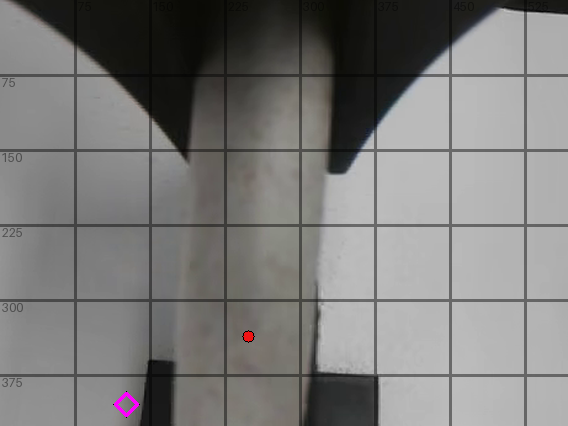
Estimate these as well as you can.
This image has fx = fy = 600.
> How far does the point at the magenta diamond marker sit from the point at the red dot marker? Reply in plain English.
14.2 centimeters or so.
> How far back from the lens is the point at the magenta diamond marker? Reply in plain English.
I'd estimate 20.0 centimeters.
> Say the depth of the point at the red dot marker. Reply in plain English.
Looks like 7.6 centimeters.
